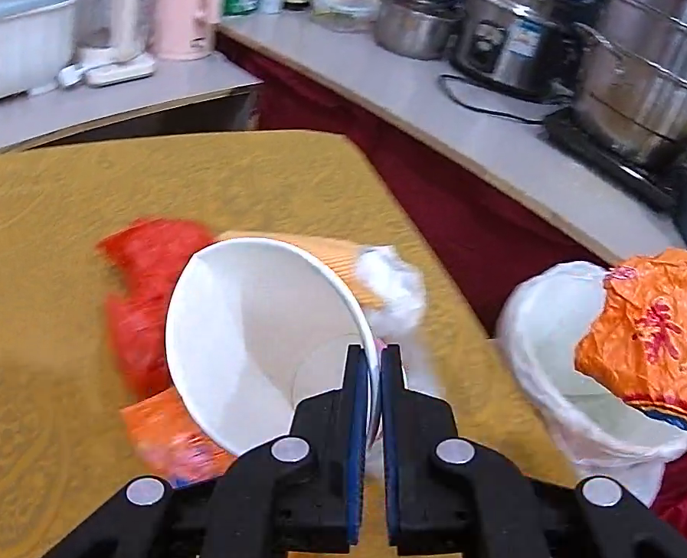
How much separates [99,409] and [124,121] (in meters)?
0.55

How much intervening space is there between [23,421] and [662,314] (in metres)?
0.42

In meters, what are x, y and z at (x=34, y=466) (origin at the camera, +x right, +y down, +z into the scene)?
(-0.223, 0.140, 0.267)

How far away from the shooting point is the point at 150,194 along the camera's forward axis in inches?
19.60

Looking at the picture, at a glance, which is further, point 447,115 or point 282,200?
point 447,115

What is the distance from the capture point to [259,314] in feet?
0.51

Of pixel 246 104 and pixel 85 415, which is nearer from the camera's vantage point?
pixel 85 415

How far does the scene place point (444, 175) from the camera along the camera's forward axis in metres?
0.79

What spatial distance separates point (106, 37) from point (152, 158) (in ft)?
1.28

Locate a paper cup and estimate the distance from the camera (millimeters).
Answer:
(258,328), 156 millimeters

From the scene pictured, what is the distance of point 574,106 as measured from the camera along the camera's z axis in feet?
2.41

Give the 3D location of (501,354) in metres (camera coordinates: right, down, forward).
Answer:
(0.150, 0.075, 0.432)

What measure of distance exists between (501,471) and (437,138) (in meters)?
0.66

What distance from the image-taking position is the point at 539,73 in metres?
0.86

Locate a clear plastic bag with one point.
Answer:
[392, 286]

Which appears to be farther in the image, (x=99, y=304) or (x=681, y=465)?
(x=681, y=465)

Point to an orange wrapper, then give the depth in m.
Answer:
(166, 435), 0.296 m

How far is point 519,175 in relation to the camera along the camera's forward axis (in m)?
0.63

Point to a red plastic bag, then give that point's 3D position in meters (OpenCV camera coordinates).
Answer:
[135, 290], at (-0.162, 0.011, 0.344)

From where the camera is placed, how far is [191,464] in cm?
28.9

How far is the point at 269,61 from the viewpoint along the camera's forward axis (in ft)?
2.89
